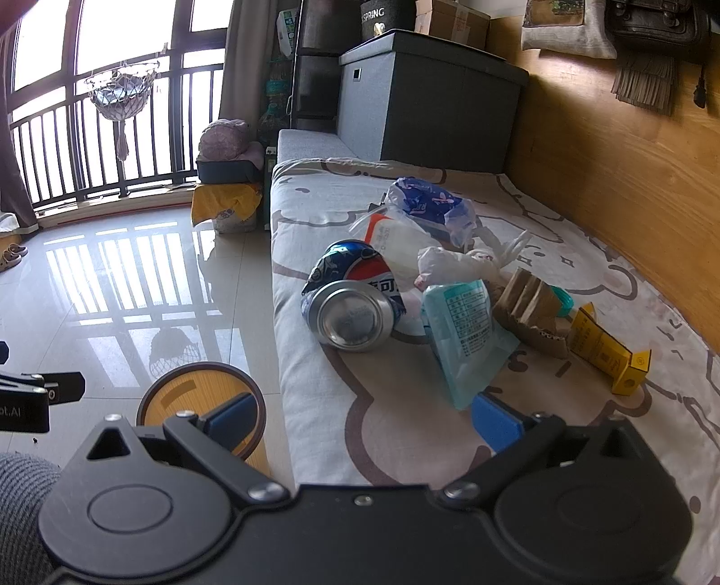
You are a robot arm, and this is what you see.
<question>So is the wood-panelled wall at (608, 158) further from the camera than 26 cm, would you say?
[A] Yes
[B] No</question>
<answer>A</answer>
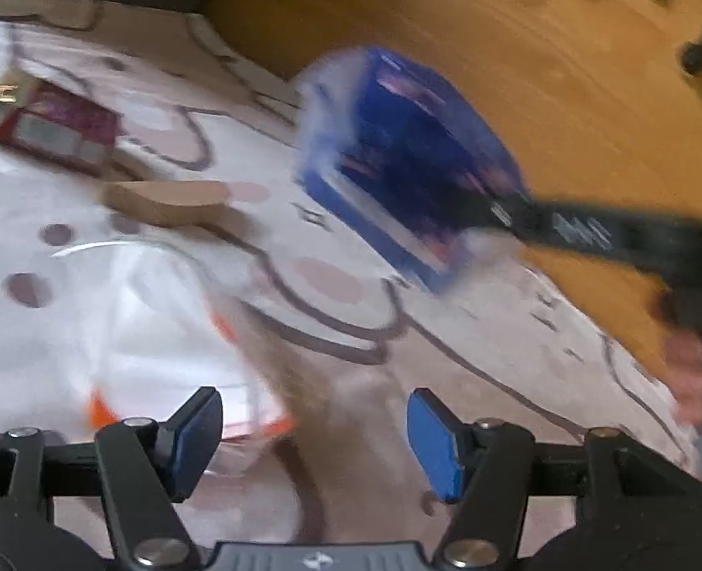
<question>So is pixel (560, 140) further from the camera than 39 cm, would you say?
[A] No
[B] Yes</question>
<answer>B</answer>
